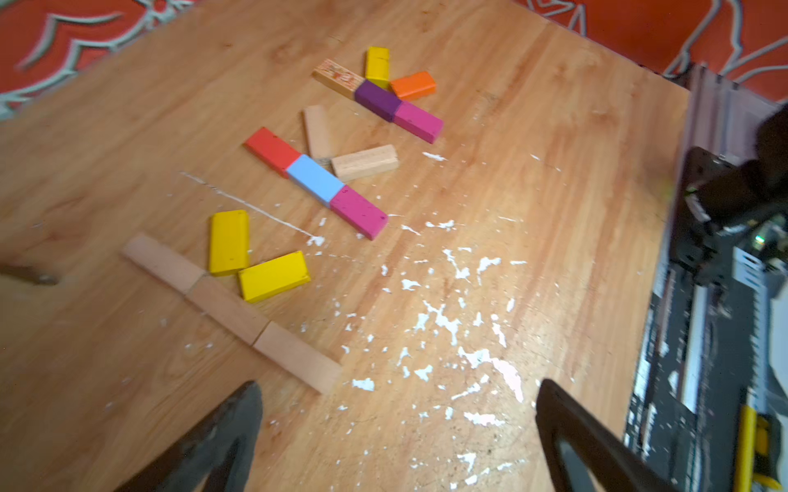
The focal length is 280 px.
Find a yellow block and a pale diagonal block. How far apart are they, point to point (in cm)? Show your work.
Yellow block: at (274, 276), depth ≈ 26.2 cm
Pale diagonal block: at (317, 131), depth ≈ 33.2 cm
Gap in the image plane ≈ 15.5 cm
Depth gap = 33.2 − 26.2 = 7.0 cm
Straight-line distance = √(gap in the image plane² + depth gap²) = √(15.5² + 7.0²) = 17.0 cm
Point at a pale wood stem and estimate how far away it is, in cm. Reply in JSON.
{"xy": [230, 307], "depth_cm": 24.9}
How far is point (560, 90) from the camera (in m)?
0.428
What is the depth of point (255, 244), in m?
0.285
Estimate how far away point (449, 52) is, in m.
0.431
